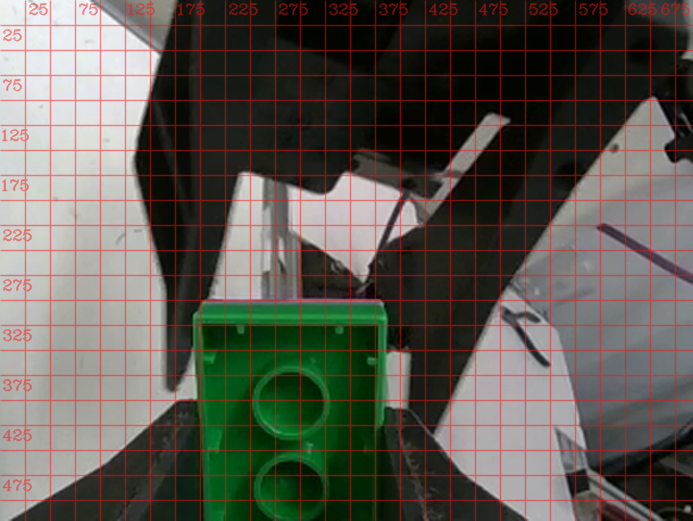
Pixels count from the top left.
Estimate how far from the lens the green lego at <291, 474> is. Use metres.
approximately 0.137 m
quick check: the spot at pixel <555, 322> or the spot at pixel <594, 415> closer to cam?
the spot at pixel <555, 322>
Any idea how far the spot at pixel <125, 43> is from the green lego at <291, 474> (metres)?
approximately 0.632 m
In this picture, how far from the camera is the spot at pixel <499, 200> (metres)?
approximately 0.211 m
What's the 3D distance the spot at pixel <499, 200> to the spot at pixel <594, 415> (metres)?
approximately 2.797 m
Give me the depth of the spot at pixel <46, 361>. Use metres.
approximately 0.470 m
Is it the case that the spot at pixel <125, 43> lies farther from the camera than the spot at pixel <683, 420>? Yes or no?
no
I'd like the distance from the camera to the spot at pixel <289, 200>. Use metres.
approximately 0.784 m
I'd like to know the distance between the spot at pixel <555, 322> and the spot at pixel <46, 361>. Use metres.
approximately 1.000 m
